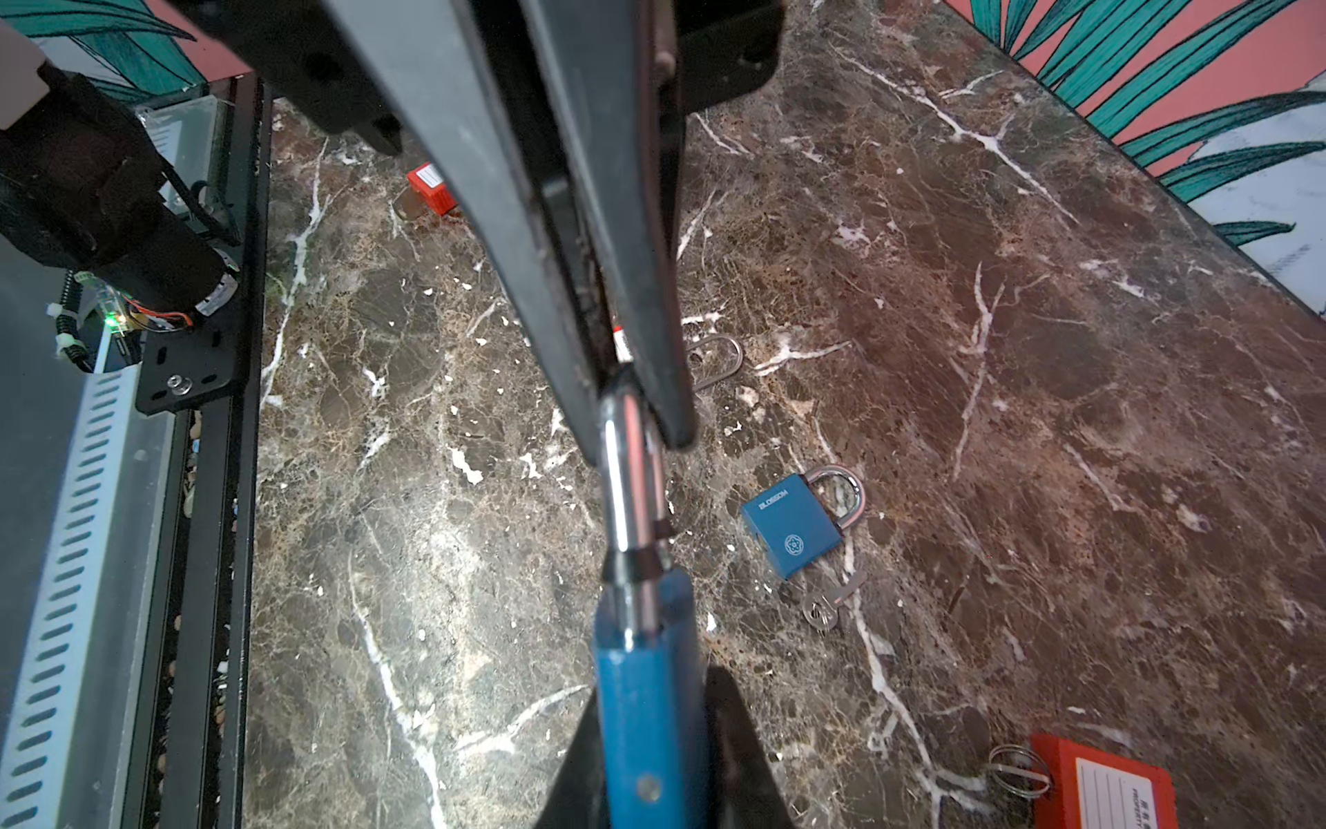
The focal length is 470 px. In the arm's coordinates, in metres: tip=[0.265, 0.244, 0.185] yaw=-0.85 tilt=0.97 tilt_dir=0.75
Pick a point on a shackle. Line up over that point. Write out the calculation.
Shackle: at (627, 459)
Spot straight below the gripper: (668, 698)
Gap right in the picture ≈ -0.001 m
Gap up in the picture ≈ 0.026 m
Picture right, in the arm's axes = (cos(yaw), sin(yaw)) = (cos(-0.85), sin(-0.85)) = (0.660, -0.751)
Picture up, in the arm's axes = (-sin(yaw), cos(yaw)) = (0.751, 0.660)
Move = gap right × picture right + gap up × picture up = -0.001 × (0.660, -0.751) + 0.026 × (0.751, 0.660) = (0.019, 0.018) m
New position = tip + move = (0.265, 0.244) + (0.019, 0.018) = (0.284, 0.262) m
Length of the move = √(0.019² + 0.018²) = 0.026 m
Lined up before the move (within 0.02 m)? 0.026 ≥ 0.02, so no
